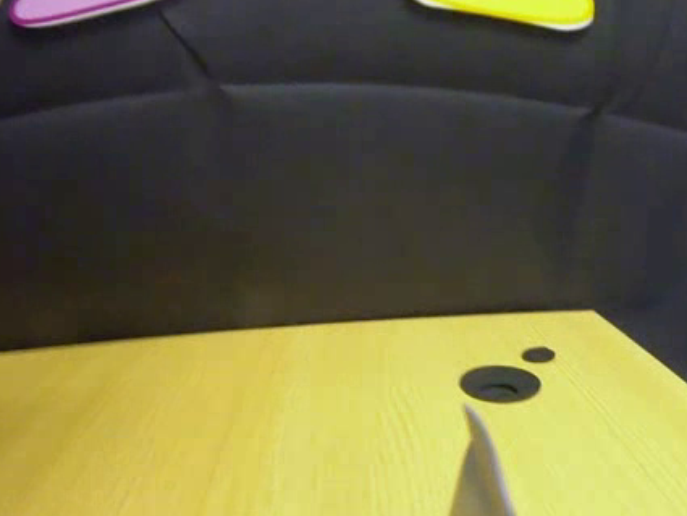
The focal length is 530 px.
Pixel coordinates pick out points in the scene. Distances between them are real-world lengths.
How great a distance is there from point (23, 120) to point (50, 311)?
205 mm

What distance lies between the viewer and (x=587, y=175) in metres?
0.423

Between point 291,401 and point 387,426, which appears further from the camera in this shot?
point 291,401

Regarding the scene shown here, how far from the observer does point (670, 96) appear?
40.1cm

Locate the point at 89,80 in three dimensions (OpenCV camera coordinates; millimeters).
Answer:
(-205, -176, 364)

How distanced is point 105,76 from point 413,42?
9.37 inches

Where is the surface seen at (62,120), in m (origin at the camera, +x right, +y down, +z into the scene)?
(-0.232, -0.144, 0.373)

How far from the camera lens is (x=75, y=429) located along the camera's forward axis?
0.309 metres

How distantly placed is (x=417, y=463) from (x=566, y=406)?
0.383 feet

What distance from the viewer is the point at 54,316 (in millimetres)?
445

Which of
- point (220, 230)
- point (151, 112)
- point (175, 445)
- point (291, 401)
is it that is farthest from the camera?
point (220, 230)

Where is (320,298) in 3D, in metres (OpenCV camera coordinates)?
(-0.020, 0.040, 0.457)

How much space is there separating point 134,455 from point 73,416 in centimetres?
8.7

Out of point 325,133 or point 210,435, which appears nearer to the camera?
point 210,435

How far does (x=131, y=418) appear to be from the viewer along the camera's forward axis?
0.322 m

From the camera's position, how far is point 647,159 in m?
0.420

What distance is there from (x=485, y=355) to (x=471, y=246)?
11.4cm

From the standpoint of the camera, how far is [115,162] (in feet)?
1.293

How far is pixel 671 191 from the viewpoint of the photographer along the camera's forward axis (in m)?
0.431

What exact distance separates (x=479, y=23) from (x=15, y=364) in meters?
0.530

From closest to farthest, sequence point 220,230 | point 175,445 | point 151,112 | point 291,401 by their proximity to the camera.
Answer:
point 175,445 < point 291,401 < point 151,112 < point 220,230

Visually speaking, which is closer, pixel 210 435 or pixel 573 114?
pixel 210 435

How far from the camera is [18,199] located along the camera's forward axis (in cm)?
39.5
